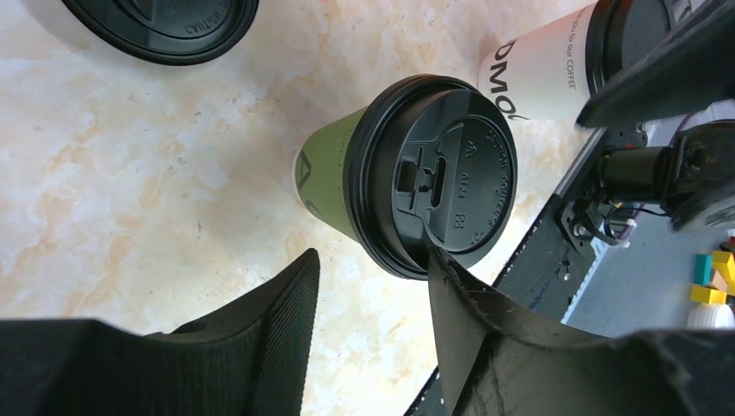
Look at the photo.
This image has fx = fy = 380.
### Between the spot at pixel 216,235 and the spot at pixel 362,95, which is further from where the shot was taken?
the spot at pixel 362,95

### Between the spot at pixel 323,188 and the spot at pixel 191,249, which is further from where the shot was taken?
the spot at pixel 191,249

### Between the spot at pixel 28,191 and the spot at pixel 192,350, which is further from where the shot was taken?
the spot at pixel 28,191

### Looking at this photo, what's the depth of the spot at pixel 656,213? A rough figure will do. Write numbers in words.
five hundred seven millimetres

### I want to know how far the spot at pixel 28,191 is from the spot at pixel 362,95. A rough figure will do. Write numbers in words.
one hundred ninety-five millimetres

